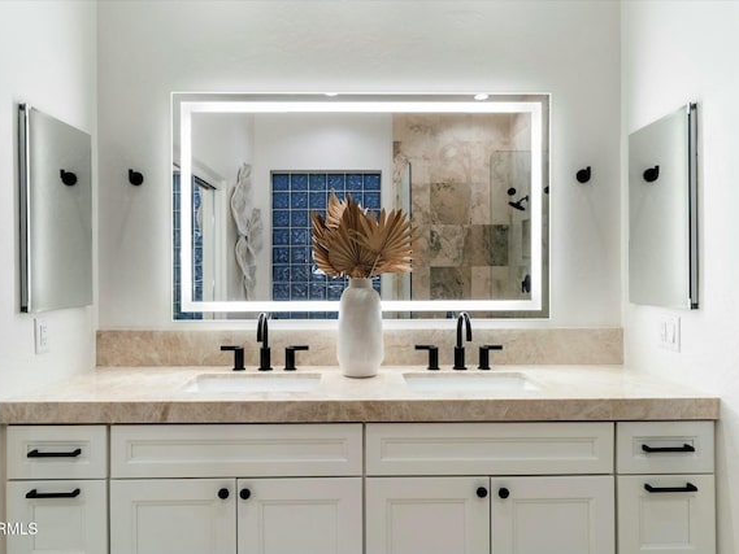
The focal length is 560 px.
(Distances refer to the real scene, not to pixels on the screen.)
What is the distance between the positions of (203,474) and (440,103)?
1.60 meters

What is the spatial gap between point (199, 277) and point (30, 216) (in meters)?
0.67

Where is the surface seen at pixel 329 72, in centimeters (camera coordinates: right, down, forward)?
(-16, -81, 223)

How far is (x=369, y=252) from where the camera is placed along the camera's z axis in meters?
2.02

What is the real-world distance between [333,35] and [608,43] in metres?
1.09

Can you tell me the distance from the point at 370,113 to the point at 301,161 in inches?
13.2

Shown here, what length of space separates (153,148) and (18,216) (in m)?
0.65

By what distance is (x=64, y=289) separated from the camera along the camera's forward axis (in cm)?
189

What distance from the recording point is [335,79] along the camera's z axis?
2.23 metres

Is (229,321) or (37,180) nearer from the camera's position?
(37,180)

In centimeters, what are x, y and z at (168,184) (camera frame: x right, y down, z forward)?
(-80, -36, 221)

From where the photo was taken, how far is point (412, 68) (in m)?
2.23

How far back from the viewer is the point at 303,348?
2098 millimetres

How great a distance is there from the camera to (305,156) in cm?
223

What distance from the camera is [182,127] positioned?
7.27 ft

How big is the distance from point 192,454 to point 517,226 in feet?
4.79

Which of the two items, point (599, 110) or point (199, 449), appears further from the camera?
point (599, 110)

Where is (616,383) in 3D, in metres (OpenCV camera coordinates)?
(0.82, 0.35, 1.88)

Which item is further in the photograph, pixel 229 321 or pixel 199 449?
pixel 229 321

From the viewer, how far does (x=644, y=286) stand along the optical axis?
6.63 ft

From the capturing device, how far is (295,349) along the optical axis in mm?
2095
